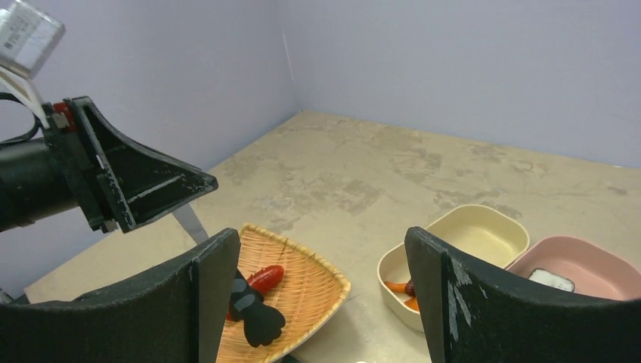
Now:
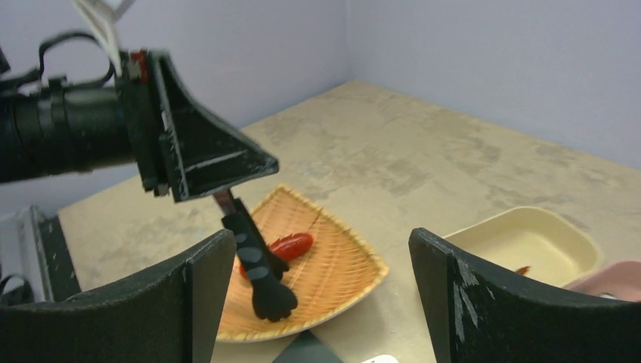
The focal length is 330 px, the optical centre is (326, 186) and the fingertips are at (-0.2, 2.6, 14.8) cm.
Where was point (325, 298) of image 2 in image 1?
[301, 322]
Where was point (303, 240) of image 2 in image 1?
[274, 271]
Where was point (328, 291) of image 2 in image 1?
[303, 315]
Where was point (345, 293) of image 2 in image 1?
[317, 313]
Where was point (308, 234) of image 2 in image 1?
[278, 266]
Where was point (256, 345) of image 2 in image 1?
out of view
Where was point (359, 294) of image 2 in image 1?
[329, 312]
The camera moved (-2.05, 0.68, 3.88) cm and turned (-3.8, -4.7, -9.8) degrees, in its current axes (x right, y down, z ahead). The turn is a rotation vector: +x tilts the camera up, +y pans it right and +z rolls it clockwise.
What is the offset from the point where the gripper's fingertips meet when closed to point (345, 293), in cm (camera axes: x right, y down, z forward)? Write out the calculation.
Same point in image 1: (317, 313)
Lens distortion: small
With the camera's turn undone = (317, 313) rotated by (3.8, 4.7, 9.8) degrees = (325, 287)
Shift in x = 325 − 345 = -20 px
Pixels from centre = 325 − 326 = -1 px
Depth = (focal length × move right − pixels from centre × move ahead) ÷ shift = (330 × (-2.05) − (-1) × 3.88) ÷ (-20) = (-676.5 − (-3.88)) ÷ (-20) = -672.62 ÷ (-20) = 33.6 cm
Right of the camera = (x − centre x) × depth ÷ focal length = (345 − 326) × 33.6 ÷ 330 = 1.9 cm
Down from the camera = (y − centre y) × depth ÷ focal length = (293 − 186) × 33.6 ÷ 330 = 10.9 cm
Offset = (right, down, depth) − fingertips = (1.9, 10.9, 33.6) − (-0.2, 2.6, 14.8) = (2.1, 8.3, 18.8) cm
If I closed now, would that point be between the fingertips? no
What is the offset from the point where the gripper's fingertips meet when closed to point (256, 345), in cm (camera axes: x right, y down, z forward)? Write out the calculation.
Same point in image 1: out of view, so can't triangulate
Depth by eye ≈ 33.1 cm
Right of the camera ≈ -7.1 cm
Down from the camera ≈ 16.1 cm
Offset = (right, down, depth) − fingertips = (-7.1, 16.1, 33.1) − (-0.2, 2.6, 14.8) = (-6.9, 13.5, 18.3) cm
If I closed now, would that point be between the fingertips? no
